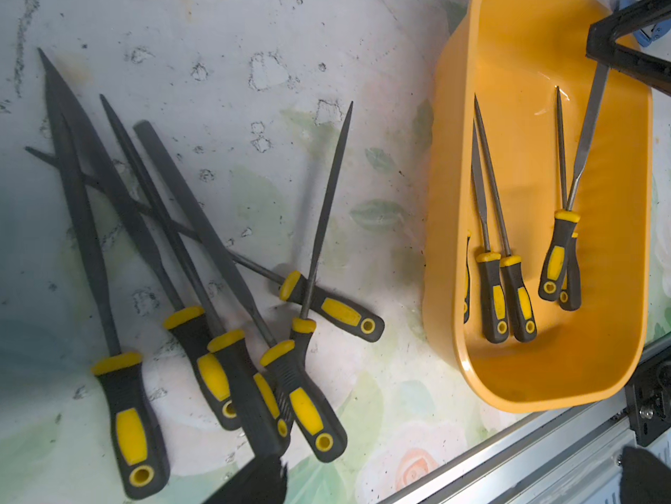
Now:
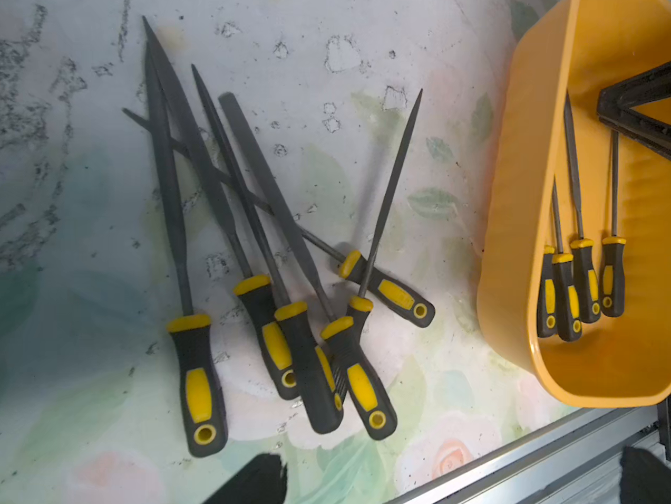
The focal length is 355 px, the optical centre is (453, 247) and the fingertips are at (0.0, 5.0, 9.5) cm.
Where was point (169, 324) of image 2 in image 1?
[95, 366]
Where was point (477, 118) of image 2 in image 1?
[419, 125]
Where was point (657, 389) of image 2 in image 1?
[610, 383]
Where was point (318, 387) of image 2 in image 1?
[259, 416]
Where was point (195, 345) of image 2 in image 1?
[125, 385]
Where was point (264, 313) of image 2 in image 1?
[198, 345]
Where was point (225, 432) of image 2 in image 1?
[166, 470]
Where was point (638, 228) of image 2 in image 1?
[590, 219]
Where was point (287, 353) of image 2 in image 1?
[225, 384]
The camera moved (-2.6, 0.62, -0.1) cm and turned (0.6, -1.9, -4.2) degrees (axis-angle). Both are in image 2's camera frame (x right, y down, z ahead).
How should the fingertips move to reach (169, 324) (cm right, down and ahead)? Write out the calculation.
In image 1: (95, 366)
Lens distortion: small
Corrected for the turn = (95, 366) rotated by (-0.6, 1.9, 4.2) degrees = (109, 341)
Disparity in x = 109 − 169 = -60 px
Pixels from centre = 109 − 453 = -344 px
Depth = (focal length × move right − pixels from centre × move ahead) / disparity = (355 × (-2.6) − (-344) × (-0.1)) / (-60) = (-923 − 34.4) / (-60) = -957.4 / (-60) = 16.0 cm
Right of the camera ≈ -12.8 cm
Down from the camera ≈ 3.2 cm
Offset = (right, down, depth) − fingertips = (-12.8, 3.2, 16.0) − (0.0, 5.0, 9.5) = (-12.8, -1.8, 6.5) cm
If I closed now, would that point be between the fingertips? no
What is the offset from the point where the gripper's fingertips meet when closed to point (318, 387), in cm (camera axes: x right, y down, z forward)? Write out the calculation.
In image 1: (259, 416)
Lens distortion: small
Corrected for the turn = (259, 416) rotated by (-0.6, 1.9, 4.2) degrees = (261, 403)
Disparity in x = 261 − 318 = -57 px
Pixels from centre = 261 − 453 = -192 px
Depth = (focal length × move right − pixels from centre × move ahead) / disparity = (355 × (-2.6) − (-192) × (-0.1)) / (-57) = (-923 − 19.2) / (-57) = -942.2 / (-57) = 16.5 cm
Right of the camera ≈ -6.2 cm
Down from the camera ≈ 6.1 cm
Offset = (right, down, depth) − fingertips = (-6.2, 6.1, 16.5) − (0.0, 5.0, 9.5) = (-6.2, 1.1, 7.0) cm
If I closed now, would that point be between the fingertips? no
